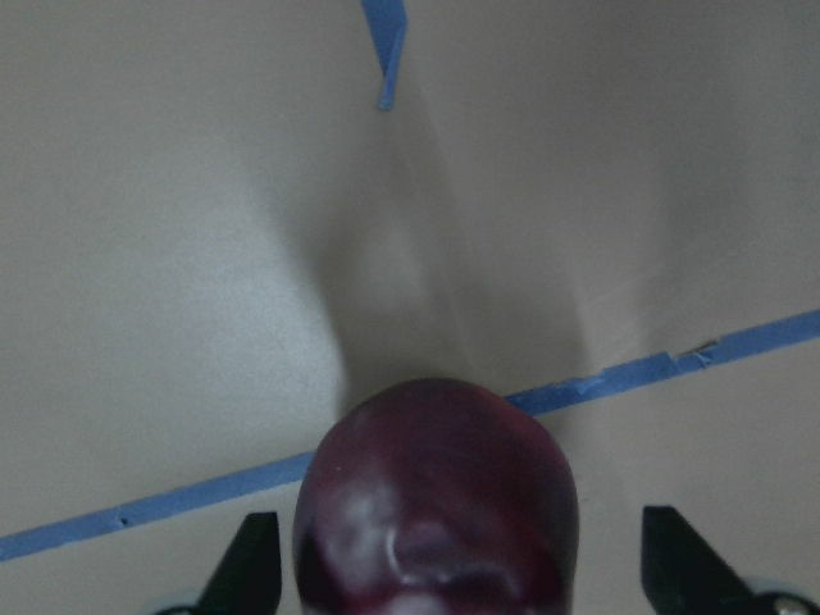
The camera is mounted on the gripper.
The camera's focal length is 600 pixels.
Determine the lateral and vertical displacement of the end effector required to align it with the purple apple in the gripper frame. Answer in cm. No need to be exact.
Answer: 1 cm left, 2 cm up
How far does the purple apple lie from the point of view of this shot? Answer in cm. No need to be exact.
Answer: About 13 cm
